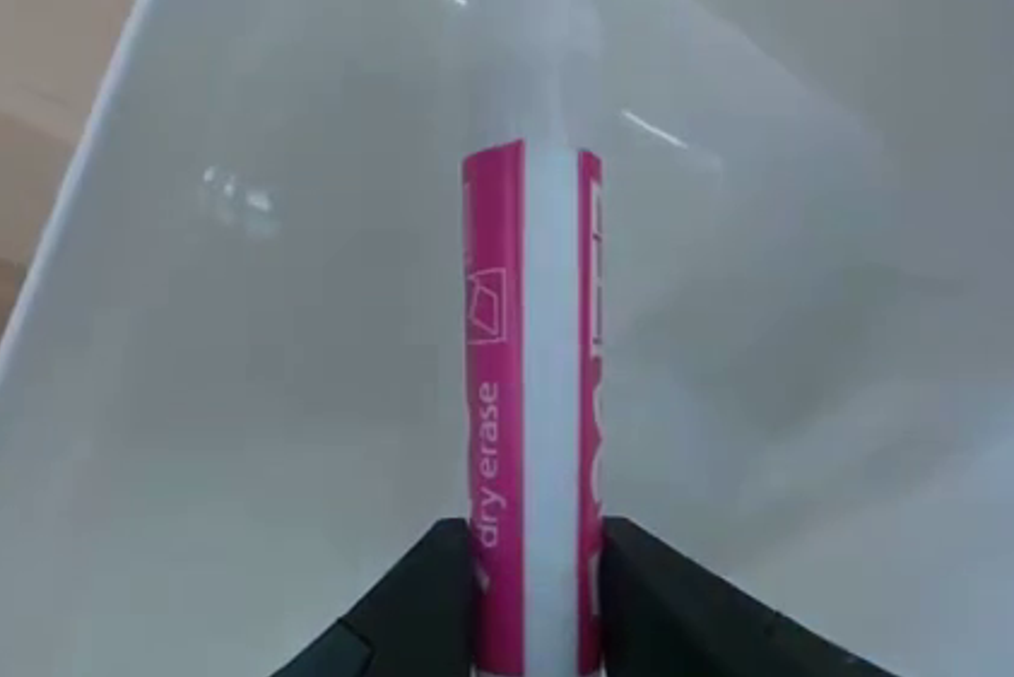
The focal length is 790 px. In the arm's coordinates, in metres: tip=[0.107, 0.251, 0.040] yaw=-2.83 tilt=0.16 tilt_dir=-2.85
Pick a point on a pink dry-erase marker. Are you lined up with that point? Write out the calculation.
Pink dry-erase marker: pixel (531, 408)
Where the gripper would land: (546, 557)
Offset right in the image ≈ -0.005 m
Offset up in the image ≈ 0.026 m
Image right, in the arm's axes = (cos(yaw), sin(yaw)) = (cos(-2.83), sin(-2.83)) = (-0.952, -0.307)
Image up, in the arm's axes = (-sin(yaw), cos(yaw)) = (0.307, -0.952)
Move = offset right * image right + offset up * image up = -0.005 * (-0.952, -0.307) + 0.026 * (0.307, -0.952) = (0.013, -0.023) m
Target = tip + move = (0.107, 0.251) + (0.013, -0.023) = (0.120, 0.228) m
Distance to move = sqrt(0.013^2 + (-0.023)^2) = 0.026 m
Lined up (within 0.02 m)? 0.026 >= 0.02, so no
